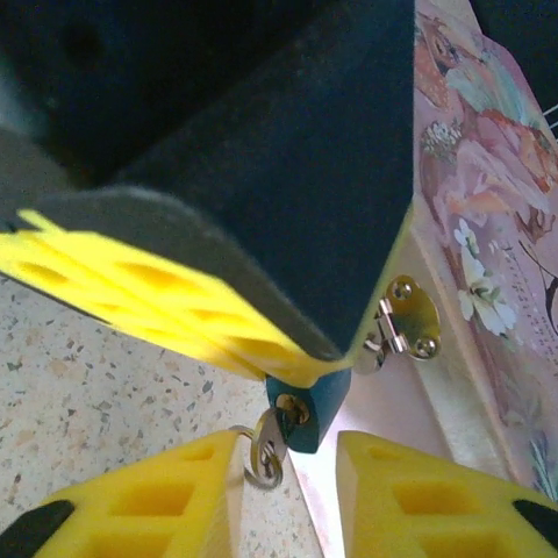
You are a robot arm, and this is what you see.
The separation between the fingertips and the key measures 0.4cm.
